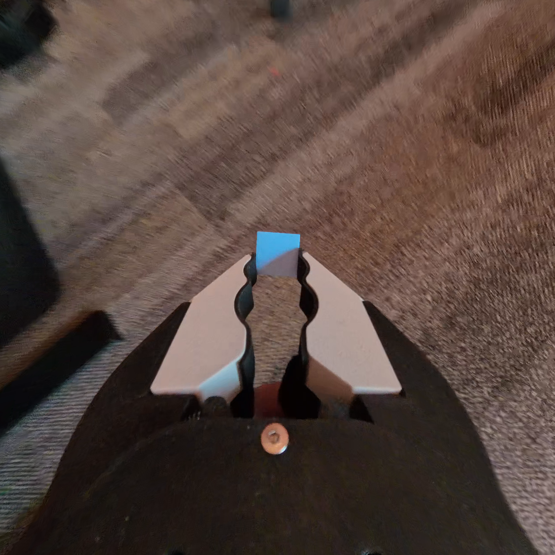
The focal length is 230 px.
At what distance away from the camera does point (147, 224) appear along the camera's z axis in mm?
544

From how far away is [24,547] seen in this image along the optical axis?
0.128 ft

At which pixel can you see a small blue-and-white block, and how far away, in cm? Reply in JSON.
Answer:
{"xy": [277, 253], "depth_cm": 13.4}

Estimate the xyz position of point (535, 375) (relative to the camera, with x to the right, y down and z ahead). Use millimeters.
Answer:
(362, 137, 327)

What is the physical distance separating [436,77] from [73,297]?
0.960 metres

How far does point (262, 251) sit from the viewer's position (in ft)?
0.441

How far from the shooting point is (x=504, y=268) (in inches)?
14.94

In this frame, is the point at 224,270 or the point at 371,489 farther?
the point at 224,270

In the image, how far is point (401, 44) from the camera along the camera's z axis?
59.7 centimetres

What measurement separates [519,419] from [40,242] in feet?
3.255

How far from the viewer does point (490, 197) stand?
16.65 inches

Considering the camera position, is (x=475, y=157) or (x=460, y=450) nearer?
(x=460, y=450)

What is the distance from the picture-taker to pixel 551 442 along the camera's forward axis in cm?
30.1

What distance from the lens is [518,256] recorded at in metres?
0.382

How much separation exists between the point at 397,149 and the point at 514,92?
0.888 feet

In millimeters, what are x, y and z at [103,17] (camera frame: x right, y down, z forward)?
(-702, -1048, 938)

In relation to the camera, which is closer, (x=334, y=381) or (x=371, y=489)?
(x=371, y=489)

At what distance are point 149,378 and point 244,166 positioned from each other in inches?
22.36
